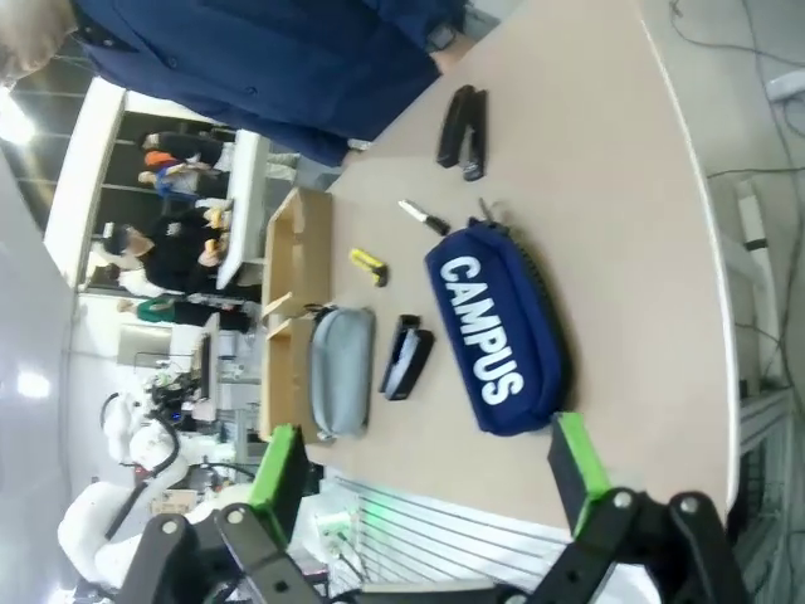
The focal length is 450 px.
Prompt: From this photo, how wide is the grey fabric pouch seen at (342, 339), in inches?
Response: 3.8 inches

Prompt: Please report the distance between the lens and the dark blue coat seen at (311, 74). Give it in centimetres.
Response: 64.5 centimetres

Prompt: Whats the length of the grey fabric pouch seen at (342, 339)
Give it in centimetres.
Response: 20.4 centimetres

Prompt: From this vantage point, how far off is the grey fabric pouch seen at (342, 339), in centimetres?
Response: 70.3 centimetres

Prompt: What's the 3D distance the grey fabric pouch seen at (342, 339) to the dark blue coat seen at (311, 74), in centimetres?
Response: 42.6 centimetres

